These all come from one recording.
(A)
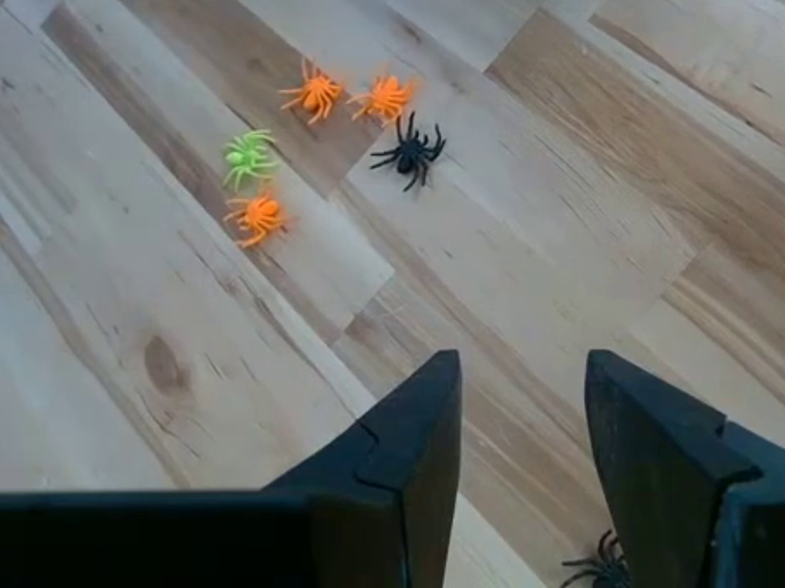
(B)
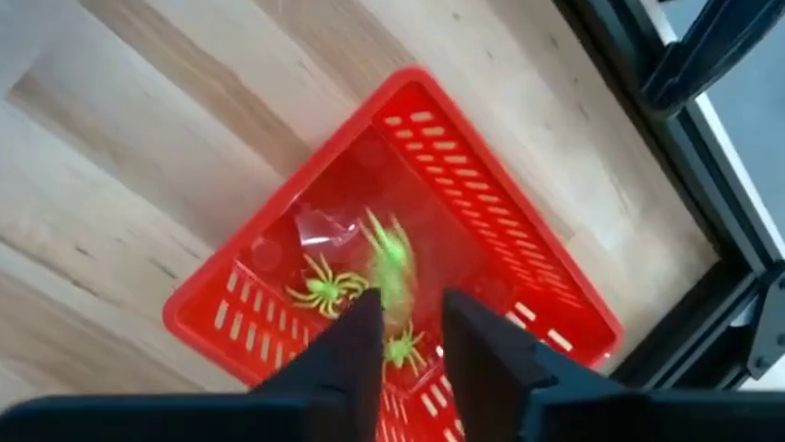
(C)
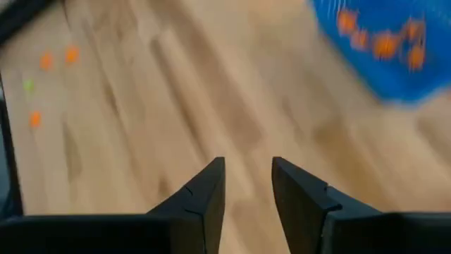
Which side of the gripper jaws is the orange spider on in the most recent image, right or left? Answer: Right.
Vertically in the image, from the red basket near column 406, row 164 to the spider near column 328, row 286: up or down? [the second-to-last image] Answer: Down.
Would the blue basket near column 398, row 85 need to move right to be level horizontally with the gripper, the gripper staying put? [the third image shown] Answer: Nope.
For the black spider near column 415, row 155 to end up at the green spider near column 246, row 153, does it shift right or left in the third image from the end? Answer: Left.
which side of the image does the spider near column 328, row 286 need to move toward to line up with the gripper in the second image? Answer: Right.
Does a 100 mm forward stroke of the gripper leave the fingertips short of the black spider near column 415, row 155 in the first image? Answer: Yep.
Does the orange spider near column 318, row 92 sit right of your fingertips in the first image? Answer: Nope.
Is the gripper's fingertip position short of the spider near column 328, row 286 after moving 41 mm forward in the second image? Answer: Yep.
